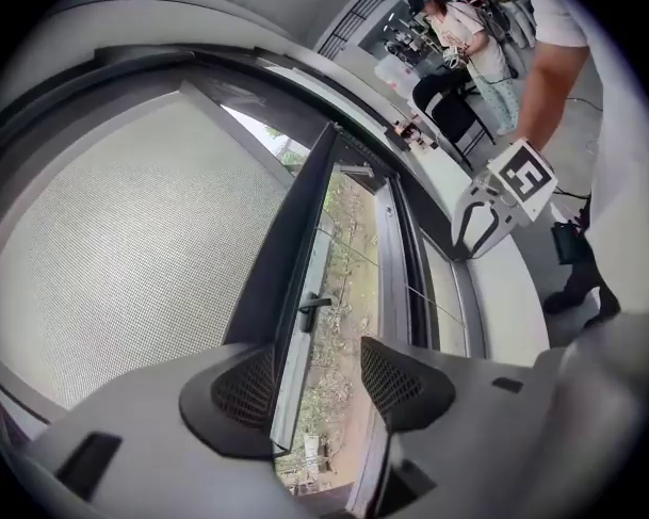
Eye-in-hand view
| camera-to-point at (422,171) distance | 134.3 centimetres |
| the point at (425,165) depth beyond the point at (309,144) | 86.9 centimetres |
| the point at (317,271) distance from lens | 54.2 centimetres |
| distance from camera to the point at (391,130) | 155.2 centimetres |
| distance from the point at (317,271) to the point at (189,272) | 37.2 centimetres |
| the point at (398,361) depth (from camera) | 7.5 centimetres |
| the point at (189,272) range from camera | 26.1 centimetres |
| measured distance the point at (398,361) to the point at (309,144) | 58.4 centimetres |
